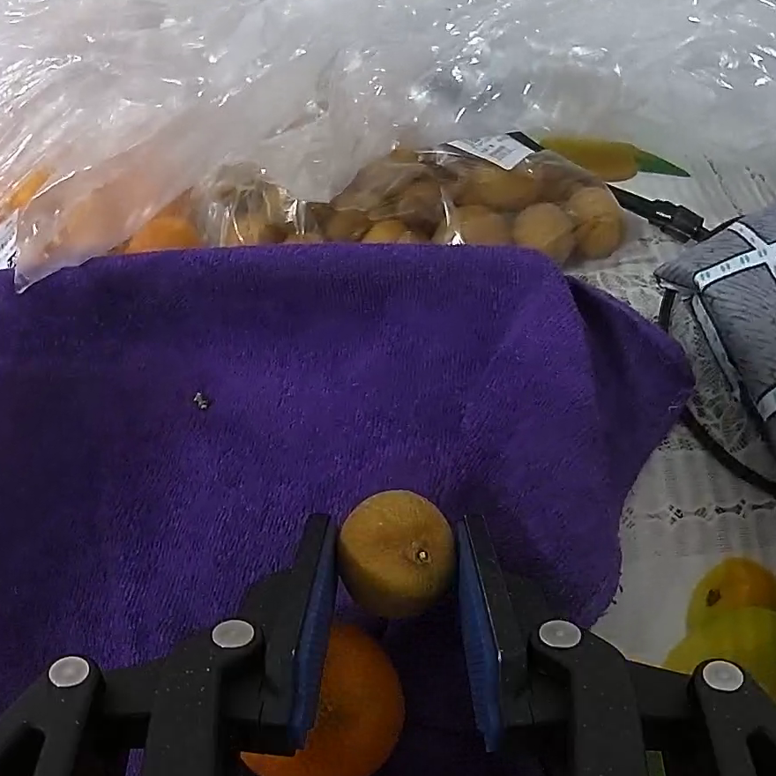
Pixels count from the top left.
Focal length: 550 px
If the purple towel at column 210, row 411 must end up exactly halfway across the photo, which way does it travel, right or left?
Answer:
right
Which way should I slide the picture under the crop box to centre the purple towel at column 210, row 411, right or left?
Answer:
right
